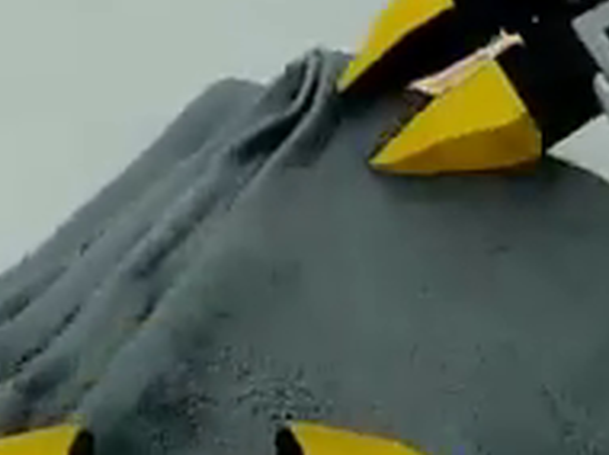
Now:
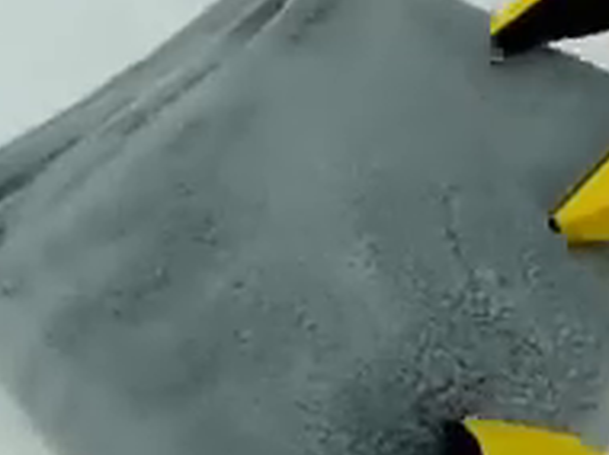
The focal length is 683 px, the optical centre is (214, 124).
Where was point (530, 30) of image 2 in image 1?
moved
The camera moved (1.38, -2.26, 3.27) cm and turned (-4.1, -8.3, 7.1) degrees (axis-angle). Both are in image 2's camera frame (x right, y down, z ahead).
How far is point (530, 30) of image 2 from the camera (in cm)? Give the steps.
In image 1: it moved, so can't triangulate
Depth by eye ≈ 18.9 cm
